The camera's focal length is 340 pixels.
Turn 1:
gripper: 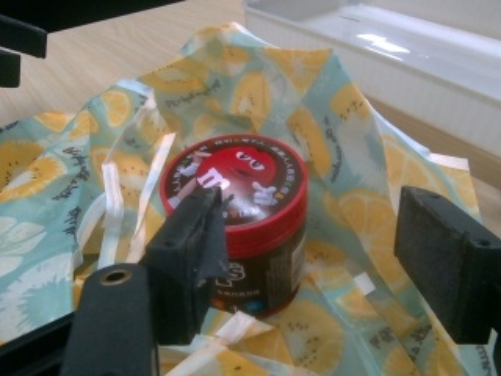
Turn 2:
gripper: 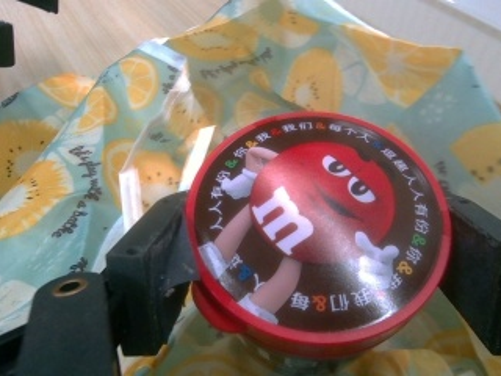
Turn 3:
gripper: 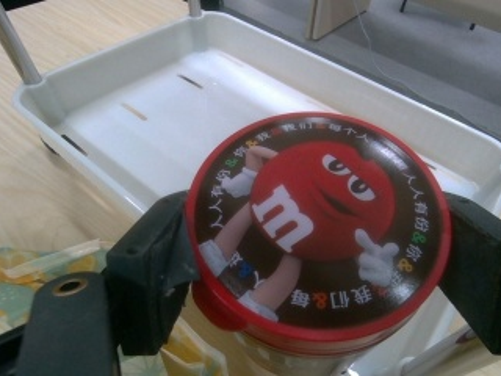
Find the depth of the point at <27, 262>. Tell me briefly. I'd say 22.4 centimetres.
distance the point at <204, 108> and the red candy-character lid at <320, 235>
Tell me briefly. Close to 24.6 centimetres.
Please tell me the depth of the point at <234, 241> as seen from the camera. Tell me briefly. It's 7.8 centimetres away.
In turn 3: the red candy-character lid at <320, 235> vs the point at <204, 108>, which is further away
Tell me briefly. Farther: the point at <204, 108>
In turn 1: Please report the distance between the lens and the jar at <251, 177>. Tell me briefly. 14.7 centimetres, roughly.
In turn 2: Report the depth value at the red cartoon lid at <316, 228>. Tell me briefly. Approximately 7.8 centimetres.
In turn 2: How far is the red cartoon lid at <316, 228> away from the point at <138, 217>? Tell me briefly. Close to 9.1 centimetres.
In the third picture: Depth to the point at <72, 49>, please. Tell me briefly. About 43.1 centimetres from the camera.
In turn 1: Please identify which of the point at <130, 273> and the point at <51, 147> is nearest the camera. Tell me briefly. The point at <130, 273> sits closer.
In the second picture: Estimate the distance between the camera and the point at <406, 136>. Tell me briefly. 12.0 centimetres or so.
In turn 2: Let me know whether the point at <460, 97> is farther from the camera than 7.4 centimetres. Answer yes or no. yes
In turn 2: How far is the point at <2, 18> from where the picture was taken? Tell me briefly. Maybe 33.8 centimetres.
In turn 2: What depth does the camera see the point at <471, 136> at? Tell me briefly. 9.5 centimetres or so.
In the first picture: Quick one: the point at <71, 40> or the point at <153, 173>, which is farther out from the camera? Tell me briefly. That would be the point at <71, 40>.
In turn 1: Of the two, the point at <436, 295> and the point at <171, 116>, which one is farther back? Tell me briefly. The point at <171, 116>, by depth.
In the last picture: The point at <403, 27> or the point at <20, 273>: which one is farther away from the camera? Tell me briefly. It's the point at <403, 27>.
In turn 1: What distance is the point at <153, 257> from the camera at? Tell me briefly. 7.0 centimetres.
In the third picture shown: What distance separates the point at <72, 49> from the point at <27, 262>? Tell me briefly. roughly 30.8 centimetres
